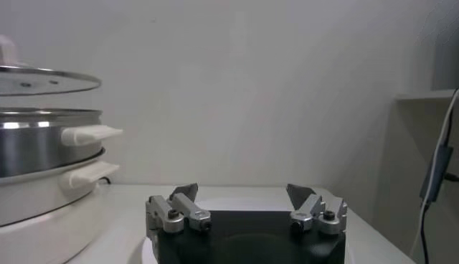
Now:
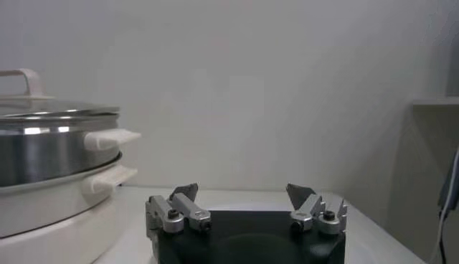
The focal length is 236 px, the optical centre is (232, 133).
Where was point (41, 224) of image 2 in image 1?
[18, 219]
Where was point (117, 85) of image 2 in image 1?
[104, 83]
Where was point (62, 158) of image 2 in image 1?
[38, 153]
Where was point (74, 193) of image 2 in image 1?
[51, 187]
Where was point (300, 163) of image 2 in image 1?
[288, 158]
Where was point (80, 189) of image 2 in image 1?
[58, 184]
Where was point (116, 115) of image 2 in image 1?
[98, 112]
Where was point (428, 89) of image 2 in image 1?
[413, 84]
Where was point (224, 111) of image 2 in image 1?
[211, 108]
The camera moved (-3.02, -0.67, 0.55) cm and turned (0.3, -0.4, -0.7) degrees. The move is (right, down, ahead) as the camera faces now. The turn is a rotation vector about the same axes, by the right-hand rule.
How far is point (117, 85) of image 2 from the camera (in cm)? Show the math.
Same point in image 1: (104, 83)
Lens distortion: small
Without the rotation = (104, 83) rotated by (-0.3, 0.4, 0.7) degrees = (107, 83)
Parallax in x = 107 - 117 = -10 px
Pixels from centre = 107 - 232 = -125 px
Depth = (focal length · move right - pixels from centre · move ahead) / parallax = (236 · (-3.02) - (-125) · 0.55) / (-10) = (-712.72 - (-68.75)) / (-10) = -643.97 / (-10) = 64.4 cm
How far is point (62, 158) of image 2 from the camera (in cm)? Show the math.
Same point in image 1: (38, 153)
Lens distortion: small
Without the rotation = (38, 153) rotated by (-0.3, 0.4, 0.7) degrees = (40, 152)
Parallax in x = 40 - 62 = -22 px
Pixels from centre = 40 - 232 = -192 px
Depth = (focal length · move right - pixels from centre · move ahead) / parallax = (236 · (-3.02) - (-192) · 0.55) / (-22) = (-712.72 - (-105.6)) / (-22) = -607.12 / (-22) = 27.6 cm
